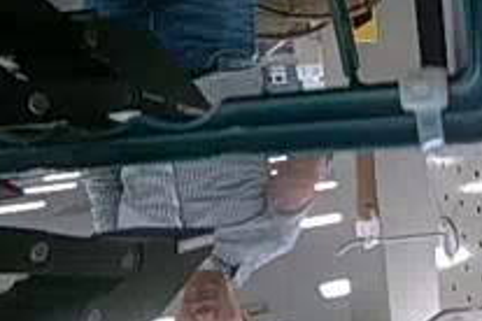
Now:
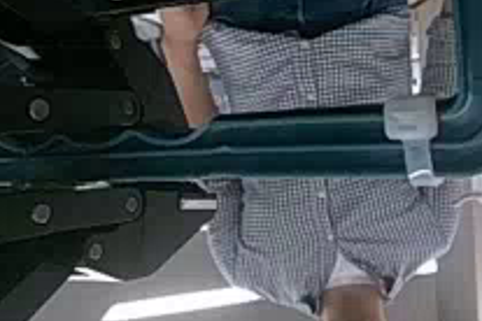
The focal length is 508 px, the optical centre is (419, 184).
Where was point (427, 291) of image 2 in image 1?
[342, 314]
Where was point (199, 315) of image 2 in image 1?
out of view
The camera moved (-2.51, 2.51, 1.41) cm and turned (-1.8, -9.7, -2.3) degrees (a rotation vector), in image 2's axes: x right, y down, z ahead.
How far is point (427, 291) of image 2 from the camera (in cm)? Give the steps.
In image 1: (342, 314)
Lens distortion: small
Corrected for the turn = (342, 314) rotated by (1.8, 9.7, 2.3) degrees = (424, 294)
Disparity in x = 424 - 427 = -3 px, too small to triangulate
Estimated depth: about 371.5 cm
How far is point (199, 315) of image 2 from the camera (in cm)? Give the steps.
In image 1: out of view, so can't triangulate
Estimated depth: about 355.2 cm
